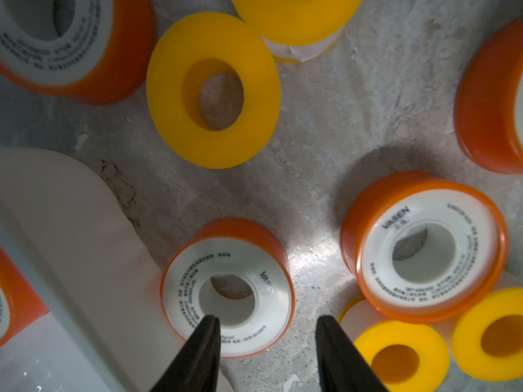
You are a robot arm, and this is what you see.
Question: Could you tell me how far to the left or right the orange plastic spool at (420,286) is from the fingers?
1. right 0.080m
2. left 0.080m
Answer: 1

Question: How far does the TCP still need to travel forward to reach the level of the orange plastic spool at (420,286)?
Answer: 0.021m

